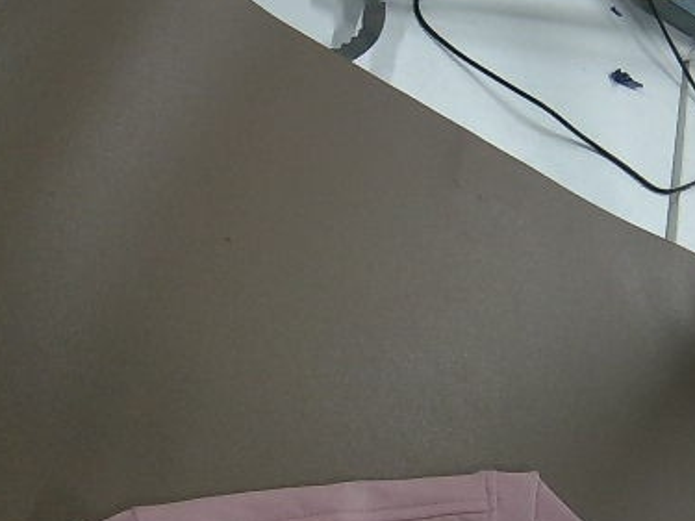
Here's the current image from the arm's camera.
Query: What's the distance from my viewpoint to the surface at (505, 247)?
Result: 38.3 centimetres.
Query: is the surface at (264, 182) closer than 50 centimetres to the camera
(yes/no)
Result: Yes.
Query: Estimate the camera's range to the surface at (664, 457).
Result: 36.5 centimetres.
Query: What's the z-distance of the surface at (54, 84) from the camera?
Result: 32.6 centimetres.
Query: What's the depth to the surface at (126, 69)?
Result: 34.3 centimetres.
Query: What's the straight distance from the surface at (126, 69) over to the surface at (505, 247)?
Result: 17.4 centimetres.
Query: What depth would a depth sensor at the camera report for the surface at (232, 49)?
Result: 37.0 centimetres.
